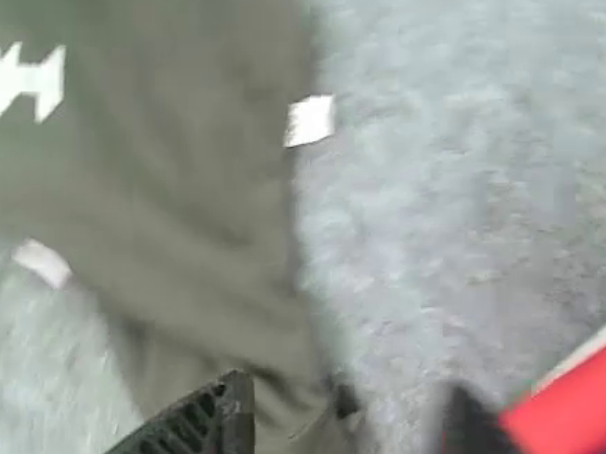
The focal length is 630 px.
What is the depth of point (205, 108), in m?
0.238
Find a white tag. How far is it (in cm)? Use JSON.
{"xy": [307, 121], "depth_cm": 24.2}
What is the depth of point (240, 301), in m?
0.255
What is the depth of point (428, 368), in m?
0.267
